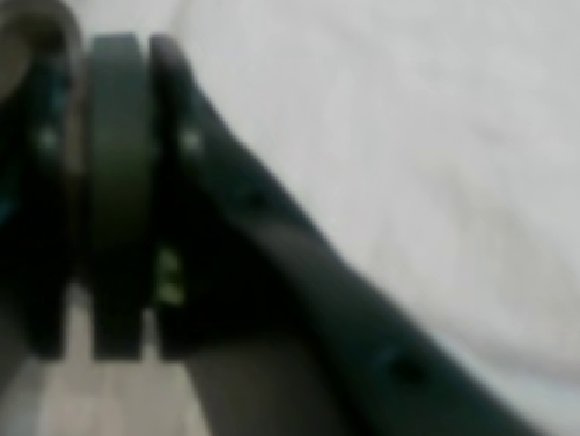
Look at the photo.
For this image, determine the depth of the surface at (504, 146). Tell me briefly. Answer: Depth: 21.1 cm.
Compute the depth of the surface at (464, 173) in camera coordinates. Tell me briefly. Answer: Close to 20.3 cm.
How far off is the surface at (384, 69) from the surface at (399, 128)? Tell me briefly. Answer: ~1.5 cm
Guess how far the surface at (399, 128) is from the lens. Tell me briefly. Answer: Looks like 19.2 cm.
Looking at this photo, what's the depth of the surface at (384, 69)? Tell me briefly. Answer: About 19.1 cm.
